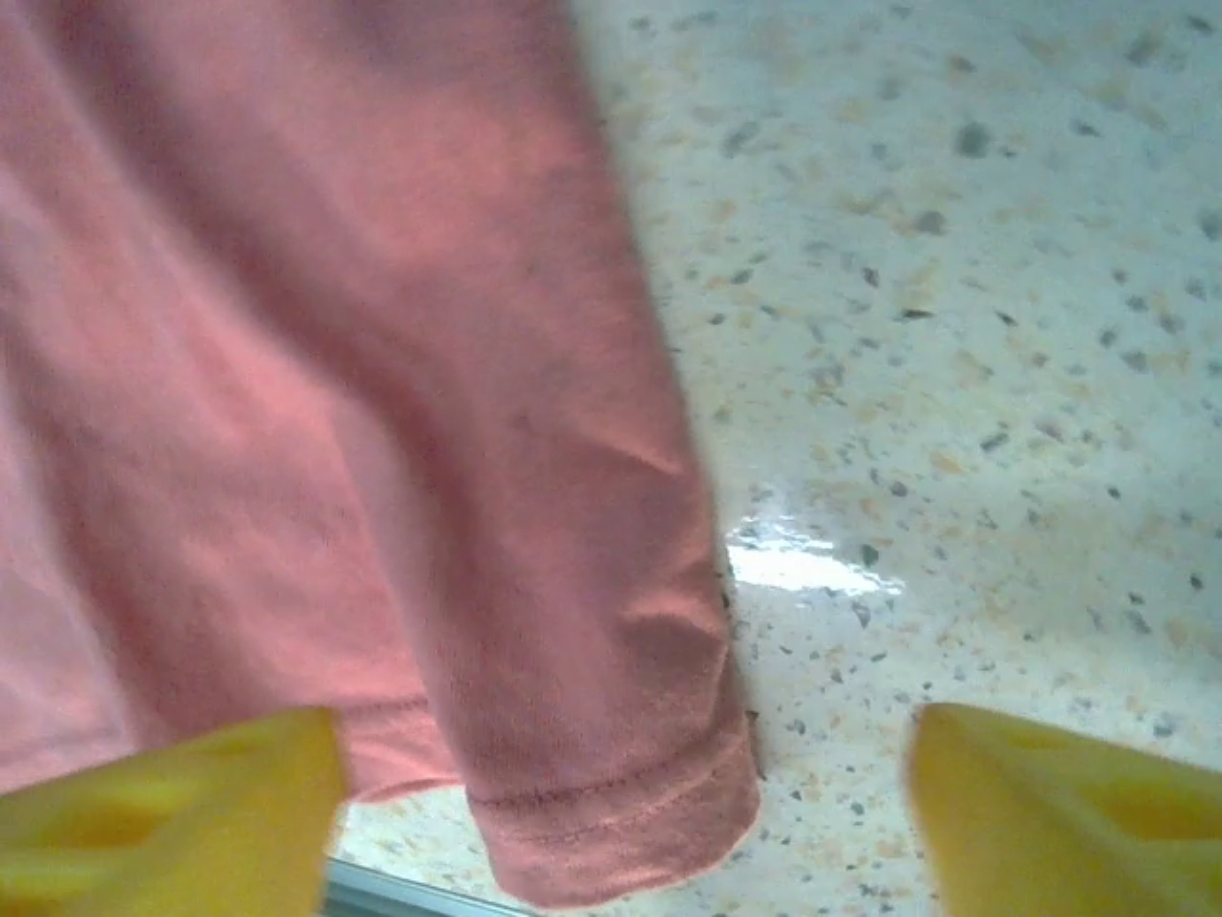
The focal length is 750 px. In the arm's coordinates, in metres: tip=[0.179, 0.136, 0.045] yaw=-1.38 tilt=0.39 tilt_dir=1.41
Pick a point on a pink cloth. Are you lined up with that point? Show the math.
Pink cloth: pixel (346, 447)
Spot straight below the gripper: (682, 640)
Gap right in the picture ≈ -0.059 m
Gap up in the picture ≈ 0.025 m
Picture right, in the arm's axes = (cos(yaw), sin(yaw)) = (cos(-1.38), sin(-1.38)) = (0.190, -0.982)
Picture up, in the arm's axes = (-sin(yaw), cos(yaw)) = (0.982, 0.190)
Move = gap right × picture right + gap up × picture up = -0.059 × (0.190, -0.982) + 0.025 × (0.982, 0.190) = (0.013, 0.063) m
New position = tip + move = (0.179, 0.136) + (0.013, 0.063) = (0.192, 0.199) m
Length of the move = √(0.013² + 0.063²) = 0.064 m
Lined up (within 0.02 m)? 0.064 ≥ 0.02, so no
